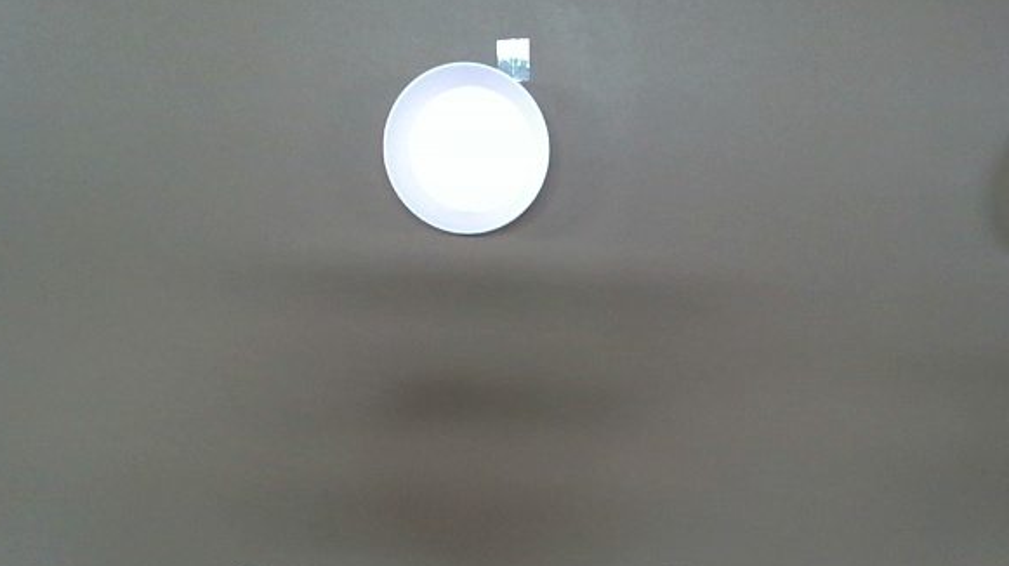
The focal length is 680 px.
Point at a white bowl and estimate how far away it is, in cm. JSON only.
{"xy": [468, 148], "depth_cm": 51.9}
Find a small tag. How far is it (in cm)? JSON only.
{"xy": [513, 61], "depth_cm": 50.4}
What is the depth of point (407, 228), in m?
0.541
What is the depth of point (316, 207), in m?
0.537
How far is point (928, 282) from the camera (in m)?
0.546
